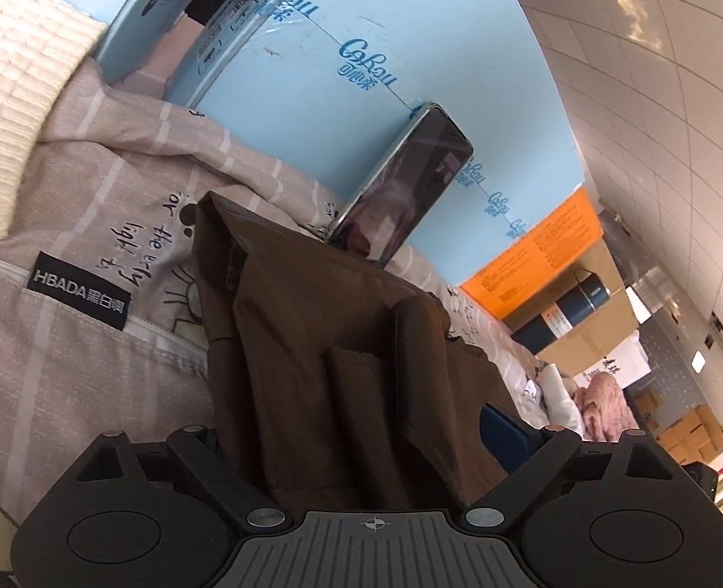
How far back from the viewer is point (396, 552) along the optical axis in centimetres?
4.9

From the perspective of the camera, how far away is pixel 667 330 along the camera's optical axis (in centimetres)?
479.9

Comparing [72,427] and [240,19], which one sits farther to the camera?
[240,19]

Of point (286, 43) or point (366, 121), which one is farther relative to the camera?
point (366, 121)

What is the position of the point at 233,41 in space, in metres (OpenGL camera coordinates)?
(-0.083, 0.163, -0.189)

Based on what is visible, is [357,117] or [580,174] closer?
[357,117]

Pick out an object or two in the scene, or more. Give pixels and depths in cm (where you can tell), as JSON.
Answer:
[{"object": "pink garment", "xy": [604, 398], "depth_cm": 51.8}, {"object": "orange box", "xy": [539, 253], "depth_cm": 62.5}, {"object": "cartoon-print bed sheet", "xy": [100, 373], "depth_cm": 10.5}, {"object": "dark flask", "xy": [569, 308], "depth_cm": 65.0}, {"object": "brown garment", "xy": [325, 334]}, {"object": "cream knit garment", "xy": [21, 98]}]

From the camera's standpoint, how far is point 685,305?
412.0cm

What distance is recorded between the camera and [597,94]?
9.618 ft

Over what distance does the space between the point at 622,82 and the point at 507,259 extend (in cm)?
325.3

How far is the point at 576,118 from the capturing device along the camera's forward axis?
3.927m

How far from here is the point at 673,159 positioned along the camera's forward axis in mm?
2392

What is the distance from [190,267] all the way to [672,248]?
551.6cm

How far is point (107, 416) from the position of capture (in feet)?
0.323

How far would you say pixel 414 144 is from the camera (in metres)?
0.288

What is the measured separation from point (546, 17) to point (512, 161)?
145.30 inches

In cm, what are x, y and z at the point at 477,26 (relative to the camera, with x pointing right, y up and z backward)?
(8.8, 21.4, -22.9)

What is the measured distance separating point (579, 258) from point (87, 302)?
0.765 metres
